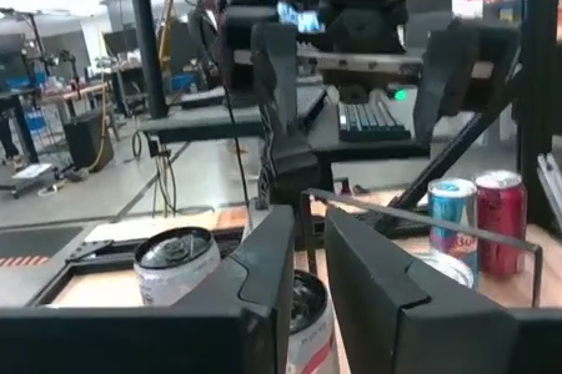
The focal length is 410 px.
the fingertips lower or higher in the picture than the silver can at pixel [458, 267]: higher
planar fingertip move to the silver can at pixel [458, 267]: right by 109 millimetres; down by 101 millimetres
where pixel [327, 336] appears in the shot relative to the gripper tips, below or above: below
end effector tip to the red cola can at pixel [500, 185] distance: 439 millimetres
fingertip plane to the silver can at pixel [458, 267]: 121 millimetres
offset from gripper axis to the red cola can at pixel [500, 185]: right by 253 millimetres; down by 139 millimetres
